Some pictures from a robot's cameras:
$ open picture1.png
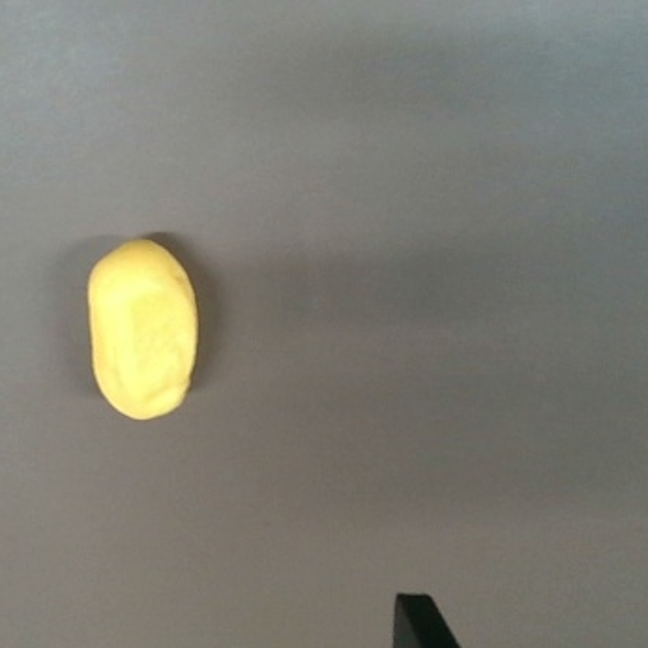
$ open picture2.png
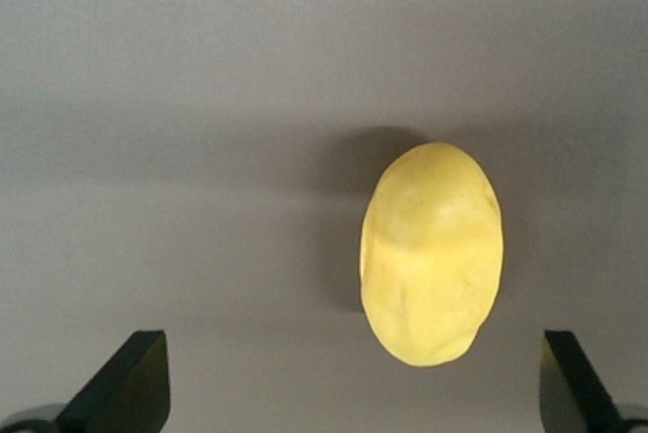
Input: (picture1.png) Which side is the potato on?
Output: left
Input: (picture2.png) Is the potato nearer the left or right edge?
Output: right
